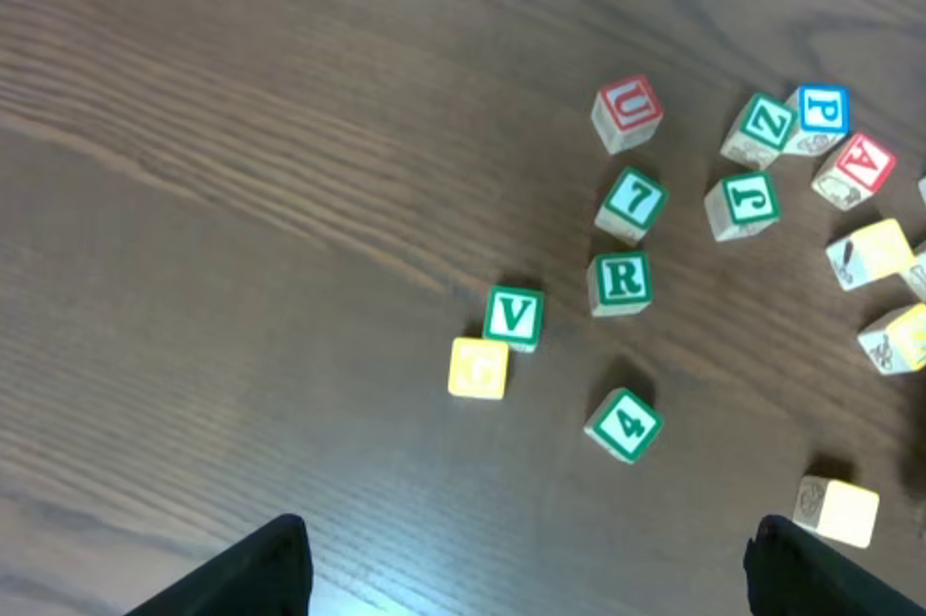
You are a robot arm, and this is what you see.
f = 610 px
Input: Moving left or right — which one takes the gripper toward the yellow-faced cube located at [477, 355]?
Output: left
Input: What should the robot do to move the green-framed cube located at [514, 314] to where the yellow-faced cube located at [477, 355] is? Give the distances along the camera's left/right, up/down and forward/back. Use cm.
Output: left 2 cm, down 2 cm, back 0 cm
